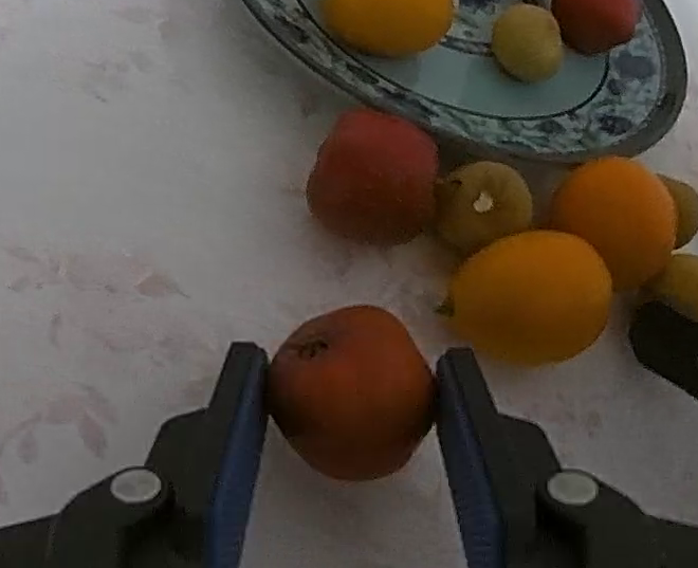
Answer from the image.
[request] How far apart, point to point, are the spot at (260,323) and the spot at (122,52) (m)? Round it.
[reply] 0.09 m
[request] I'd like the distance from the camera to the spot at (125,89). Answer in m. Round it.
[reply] 0.16 m
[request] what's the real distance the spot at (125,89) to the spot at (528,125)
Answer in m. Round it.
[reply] 0.12 m
